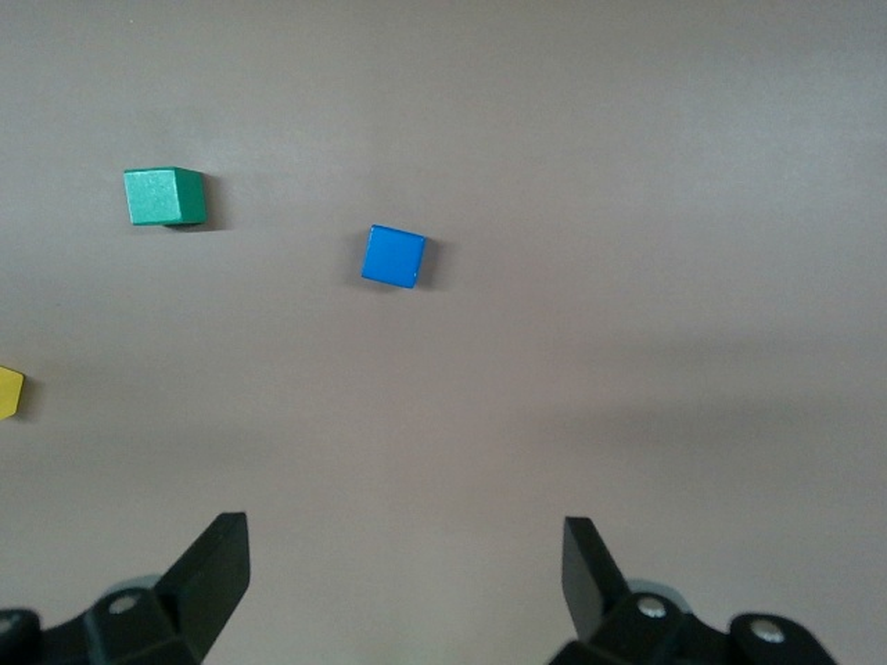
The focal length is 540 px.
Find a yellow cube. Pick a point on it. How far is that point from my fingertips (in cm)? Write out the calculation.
Where the fingertips would meet: at (411, 529), depth: about 16.4 cm
Yellow cube: at (10, 391), depth: about 55.6 cm
Ahead = object depth - fingertip depth = 55.6 - 16.4 = 39.2 cm
Right of the fingertips: about -44.6 cm
Down from the fingertips: about 0.0 cm
Total distance = sqrt(ahead^2 + right^2 + down^2) = sqrt(39.2^2 + (-44.6)^2 + 0.0^2) = 59.4 cm
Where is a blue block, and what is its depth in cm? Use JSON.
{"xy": [394, 256], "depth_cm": 46.5}
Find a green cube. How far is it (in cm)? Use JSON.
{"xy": [164, 194], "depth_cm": 48.6}
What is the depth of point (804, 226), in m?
0.519
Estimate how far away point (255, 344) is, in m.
0.556
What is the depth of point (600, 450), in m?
0.567
